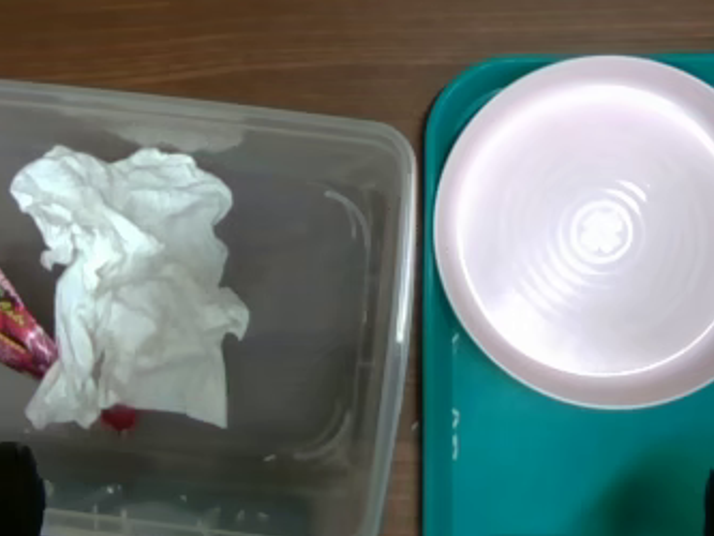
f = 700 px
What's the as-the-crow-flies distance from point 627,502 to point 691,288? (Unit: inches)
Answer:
4.7
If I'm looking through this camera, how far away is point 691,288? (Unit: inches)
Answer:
14.7
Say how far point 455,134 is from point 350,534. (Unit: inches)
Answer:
8.5
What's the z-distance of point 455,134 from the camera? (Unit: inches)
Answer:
15.2
